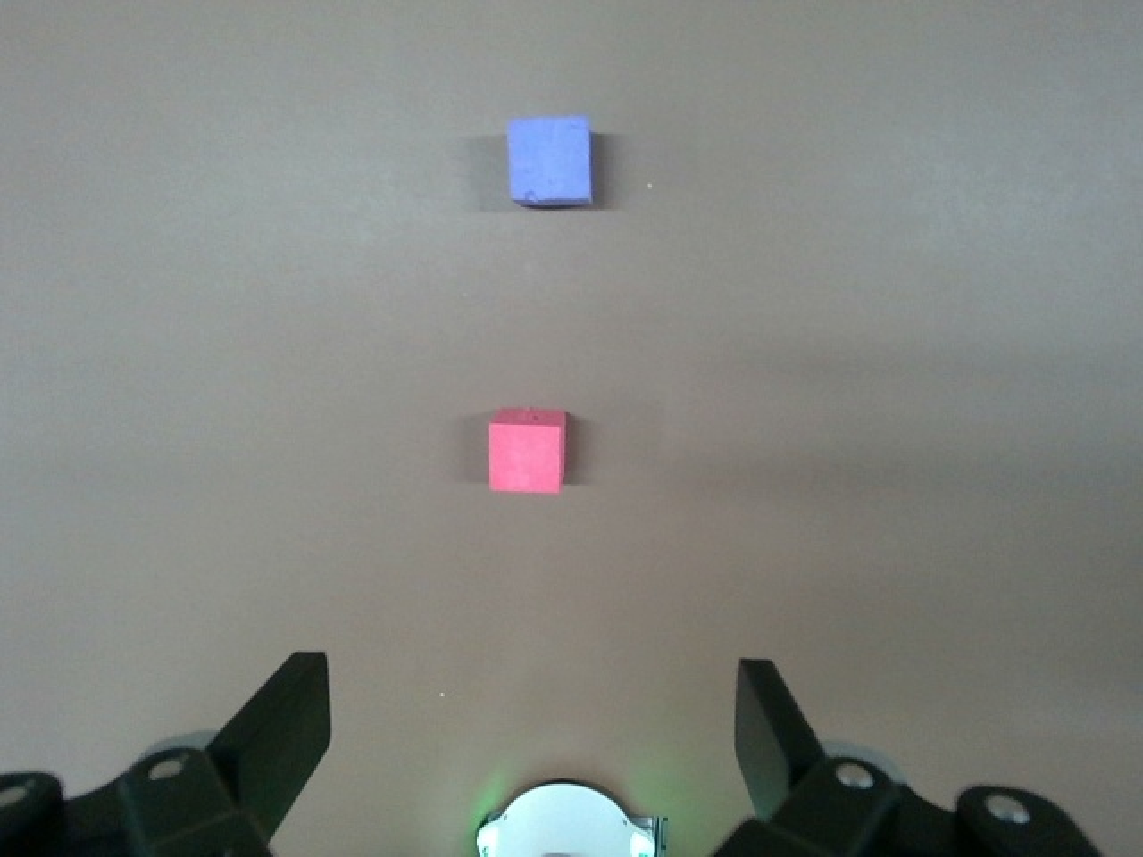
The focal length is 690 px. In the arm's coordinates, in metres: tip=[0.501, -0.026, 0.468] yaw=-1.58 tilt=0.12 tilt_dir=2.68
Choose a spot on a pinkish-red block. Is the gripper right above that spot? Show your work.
Pinkish-red block: at (525, 436)
Where the gripper would land: (593, 401)
Offset right in the image ≈ -0.055 m
Offset up in the image ≈ -0.021 m
Image right, in the arm's axes = (cos(yaw), sin(yaw)) = (cos(-1.58), sin(-1.58)) = (-0.009, -1.000)
Image up, in the arm's axes = (-sin(yaw), cos(yaw)) = (1.000, -0.009)
Move = offset right × image right + offset up × image up = -0.055 × (-0.009, -1.000) + (-0.021) × (1.000, -0.009) = (-0.021, 0.055) m
New position = tip + move = (0.501, -0.026) + (-0.021, 0.055) = (0.480, 0.029) m
Length of the move = √((-0.021)² + 0.055²) = 0.059 m
Lined up (within 0.02 m)? 0.059 ≥ 0.02, so no
